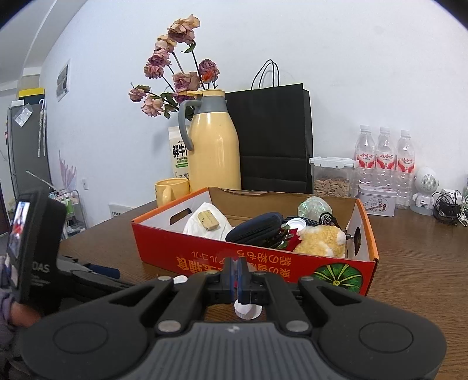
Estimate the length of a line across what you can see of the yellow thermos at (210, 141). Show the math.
Real span ≈ 13.3 cm
Endpoints: (185, 146), (238, 137)
Span in the image = √((238 - 185)² + (146 - 137)²) = 54 px
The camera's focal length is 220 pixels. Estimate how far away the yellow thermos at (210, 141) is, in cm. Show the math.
Depth = focal length · real span / span in the image = 220 · 13.3 / 54 = 54.2 cm
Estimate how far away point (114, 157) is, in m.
1.11
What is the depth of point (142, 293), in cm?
7.6
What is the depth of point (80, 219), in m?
1.59
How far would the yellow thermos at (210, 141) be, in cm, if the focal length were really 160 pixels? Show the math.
Depth = focal length · real span / span in the image = 160 · 13.3 / 54 = 39.4 cm
